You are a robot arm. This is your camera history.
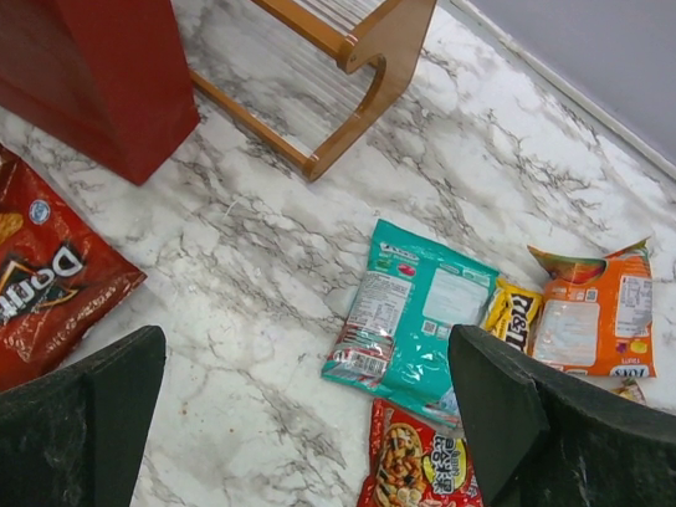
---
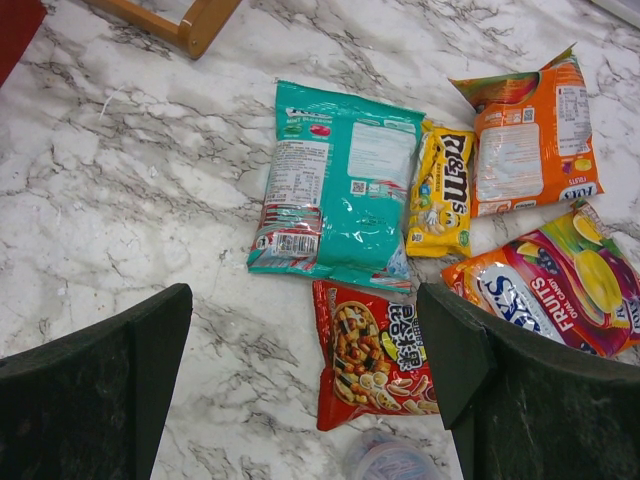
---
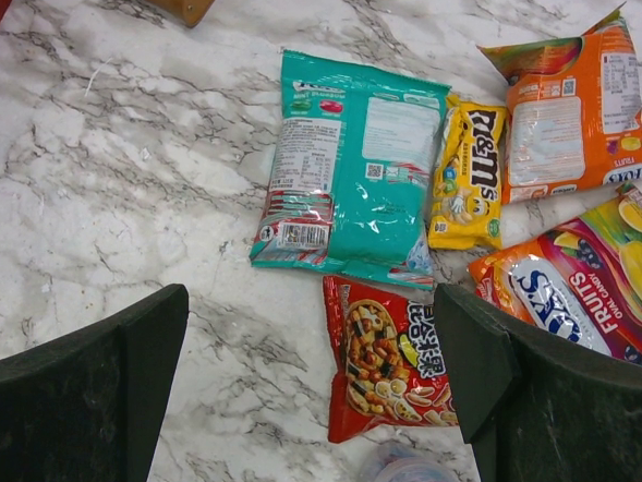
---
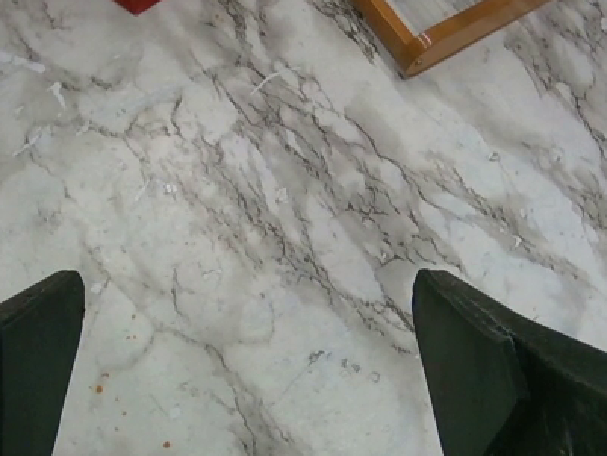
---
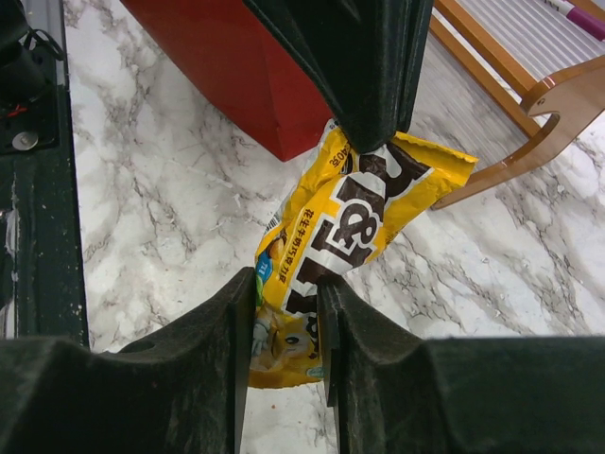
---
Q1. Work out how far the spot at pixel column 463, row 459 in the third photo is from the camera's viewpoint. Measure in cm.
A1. ~30.4 cm.

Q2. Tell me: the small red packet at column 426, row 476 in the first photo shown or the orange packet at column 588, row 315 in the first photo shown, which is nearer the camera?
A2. The small red packet.

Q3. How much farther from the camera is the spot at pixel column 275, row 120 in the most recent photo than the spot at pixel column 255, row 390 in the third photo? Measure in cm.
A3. 10.1 cm.

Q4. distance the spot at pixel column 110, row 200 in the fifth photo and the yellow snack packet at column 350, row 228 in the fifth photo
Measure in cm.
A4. ~39.4 cm.

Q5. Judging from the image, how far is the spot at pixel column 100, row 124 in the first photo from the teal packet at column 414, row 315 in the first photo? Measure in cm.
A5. ~34.4 cm.

